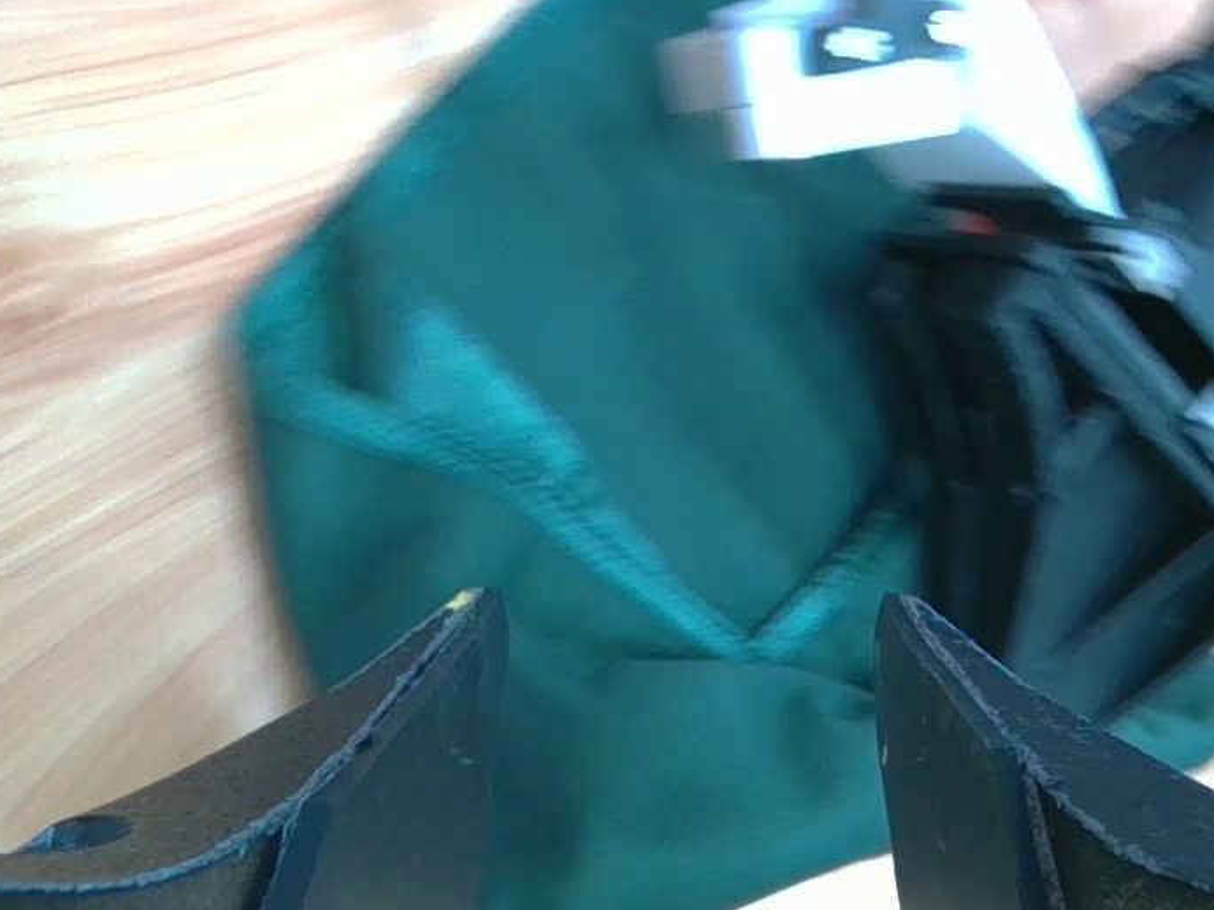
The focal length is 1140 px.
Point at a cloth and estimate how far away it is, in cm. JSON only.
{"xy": [557, 348], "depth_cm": 24.7}
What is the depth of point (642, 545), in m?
0.246
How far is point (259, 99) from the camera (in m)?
0.227
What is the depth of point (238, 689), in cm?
19.9
